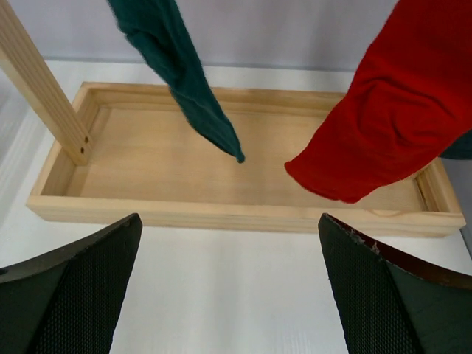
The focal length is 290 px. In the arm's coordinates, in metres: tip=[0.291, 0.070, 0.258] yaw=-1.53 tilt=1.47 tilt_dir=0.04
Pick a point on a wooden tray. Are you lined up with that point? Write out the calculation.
Wooden tray: pixel (151, 167)
Spot straight below the gripper: (229, 308)
Gap right in the image ~ -0.125 m
Gap up in the image ~ 0.204 m
Image right, in the arm's axes = (cos(yaw), sin(yaw)) = (cos(-1.53), sin(-1.53)) = (0.041, -0.999)
Image up, in the arm's axes = (-sin(yaw), cos(yaw)) = (0.999, 0.041)
Move = gap right * image right + gap up * image up = -0.125 * (0.041, -0.999) + 0.204 * (0.999, 0.041) = (0.199, 0.133) m
New position = tip + move = (0.291, 0.070) + (0.199, 0.133) = (0.490, 0.203) m
Distance to move = sqrt(0.199**2 + 0.133**2) = 0.239 m
Lined up (within 0.02 m)? 0.239 >= 0.02, so no
